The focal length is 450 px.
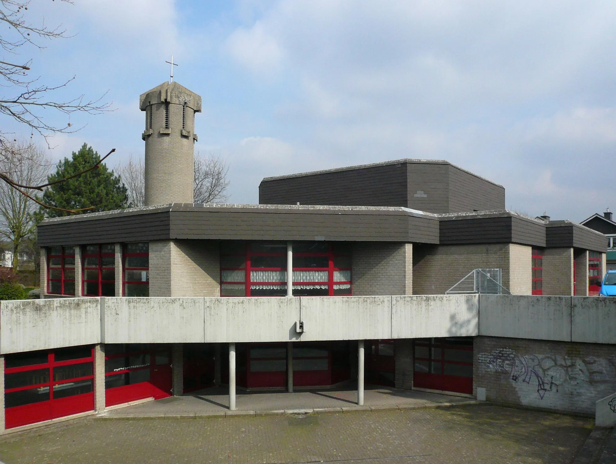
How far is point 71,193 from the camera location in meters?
32.8

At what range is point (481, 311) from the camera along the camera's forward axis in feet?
49.3

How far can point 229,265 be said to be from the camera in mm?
16906

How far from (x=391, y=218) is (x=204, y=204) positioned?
21.6ft

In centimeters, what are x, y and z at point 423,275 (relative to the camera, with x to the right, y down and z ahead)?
(470, 179, 1852)

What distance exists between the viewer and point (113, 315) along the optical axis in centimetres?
1400

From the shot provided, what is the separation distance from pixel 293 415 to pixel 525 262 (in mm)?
11372

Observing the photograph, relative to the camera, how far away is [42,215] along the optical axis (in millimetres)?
34656

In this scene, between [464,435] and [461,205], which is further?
[461,205]

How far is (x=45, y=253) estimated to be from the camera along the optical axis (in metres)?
20.5

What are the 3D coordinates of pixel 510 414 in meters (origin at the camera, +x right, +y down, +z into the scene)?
(6.22, 5.58, 13.91)

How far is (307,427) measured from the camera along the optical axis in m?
13.1

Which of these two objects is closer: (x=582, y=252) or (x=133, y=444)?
(x=133, y=444)

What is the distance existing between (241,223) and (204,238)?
1.35 m

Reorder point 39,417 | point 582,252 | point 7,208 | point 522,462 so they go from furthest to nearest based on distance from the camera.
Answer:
point 7,208
point 582,252
point 39,417
point 522,462

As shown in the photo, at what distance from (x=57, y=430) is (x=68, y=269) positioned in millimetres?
8587

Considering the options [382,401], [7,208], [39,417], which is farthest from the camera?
[7,208]

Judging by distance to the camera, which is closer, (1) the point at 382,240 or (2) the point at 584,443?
(2) the point at 584,443

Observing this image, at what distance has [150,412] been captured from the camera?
14281 millimetres

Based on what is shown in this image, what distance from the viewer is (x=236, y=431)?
12789 mm

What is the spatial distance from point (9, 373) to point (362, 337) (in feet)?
33.0

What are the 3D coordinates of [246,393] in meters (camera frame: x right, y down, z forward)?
(-2.22, 5.80, 16.36)

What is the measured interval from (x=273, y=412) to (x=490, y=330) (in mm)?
7459
